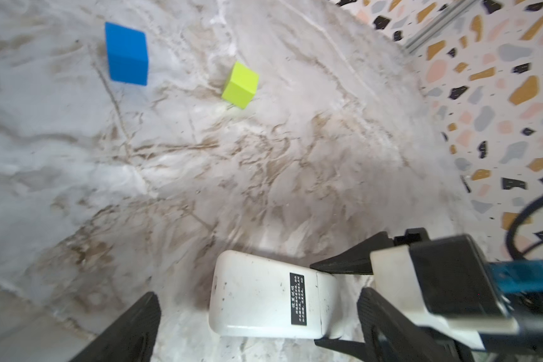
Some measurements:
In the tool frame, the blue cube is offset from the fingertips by 105 mm left, 107 mm up and 146 mm forward.
